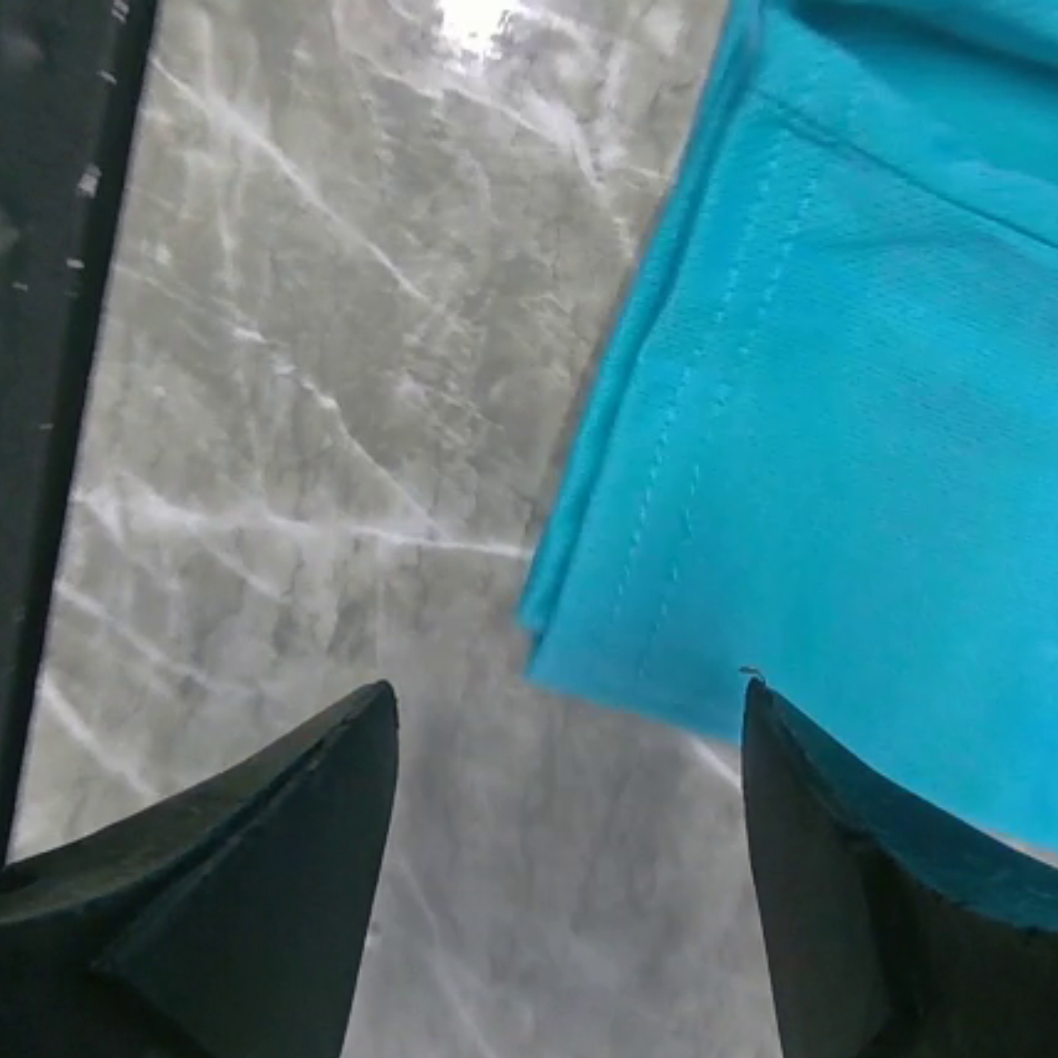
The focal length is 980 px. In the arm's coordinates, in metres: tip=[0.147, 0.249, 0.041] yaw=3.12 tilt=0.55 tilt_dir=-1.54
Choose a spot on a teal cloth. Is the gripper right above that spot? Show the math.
Teal cloth: at (972, 439)
Where the gripper would land: (574, 657)
Offset right in the image: about 0.064 m
Offset up in the image: about 0.037 m
Image right, in the arm's axes = (cos(yaw), sin(yaw)) = (cos(3.12), sin(3.12)) = (-1.000, 0.022)
Image up, in the arm's axes = (-sin(yaw), cos(yaw)) = (-0.022, -1.000)
Move = offset right * image right + offset up * image up = 0.064 * (-1.000, 0.022) + 0.037 * (-0.022, -1.000) = (-0.065, -0.036) m
New position = tip + move = (0.147, 0.249) + (-0.065, -0.036) = (0.082, 0.213) m
Distance to move = sqrt((-0.065)^2 + (-0.036)^2) = 0.074 m
Lined up (within 0.02 m)? 0.074 >= 0.02, so no
